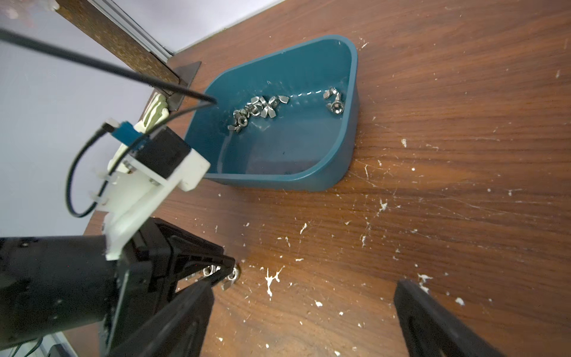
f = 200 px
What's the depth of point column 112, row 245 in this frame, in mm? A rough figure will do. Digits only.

136

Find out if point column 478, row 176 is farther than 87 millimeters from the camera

Yes.

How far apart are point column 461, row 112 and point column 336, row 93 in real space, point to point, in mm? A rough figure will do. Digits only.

135

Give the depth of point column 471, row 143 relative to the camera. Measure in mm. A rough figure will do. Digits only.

182

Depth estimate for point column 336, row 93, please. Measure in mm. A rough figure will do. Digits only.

263

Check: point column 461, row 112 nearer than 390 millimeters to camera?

Yes.

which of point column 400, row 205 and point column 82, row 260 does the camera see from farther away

point column 400, row 205

